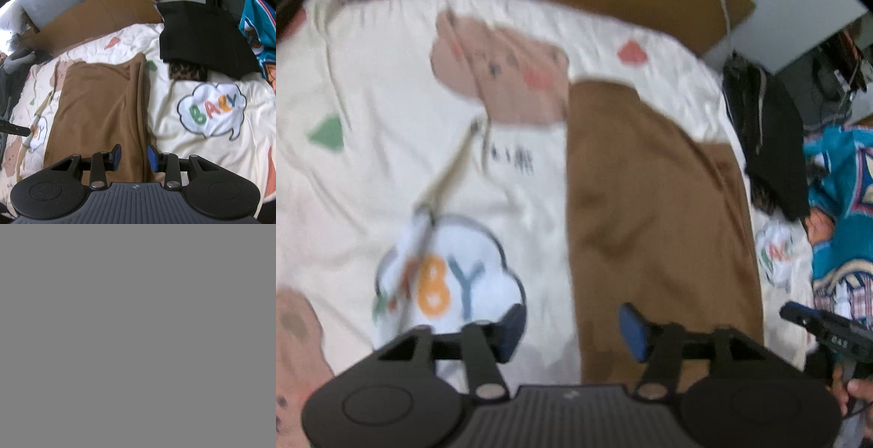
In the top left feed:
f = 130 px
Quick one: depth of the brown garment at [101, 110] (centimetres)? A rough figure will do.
It's about 29 centimetres away.
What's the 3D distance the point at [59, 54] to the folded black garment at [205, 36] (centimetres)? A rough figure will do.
Best guess: 84 centimetres.
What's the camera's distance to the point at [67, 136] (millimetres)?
The point at [67, 136] sits about 294 millimetres away.
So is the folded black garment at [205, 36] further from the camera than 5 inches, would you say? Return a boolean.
True
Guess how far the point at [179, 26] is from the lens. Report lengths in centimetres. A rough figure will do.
Roughly 25 centimetres from the viewpoint.
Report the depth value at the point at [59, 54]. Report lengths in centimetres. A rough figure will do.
It's 66 centimetres away.
